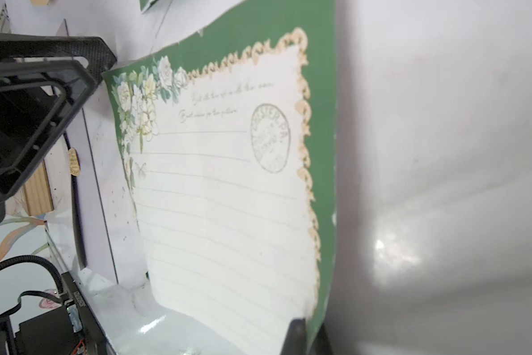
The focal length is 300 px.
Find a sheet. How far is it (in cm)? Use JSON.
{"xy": [223, 106], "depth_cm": 10.7}
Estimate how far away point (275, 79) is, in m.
0.088
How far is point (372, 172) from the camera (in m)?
0.074
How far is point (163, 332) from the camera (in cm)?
20.5
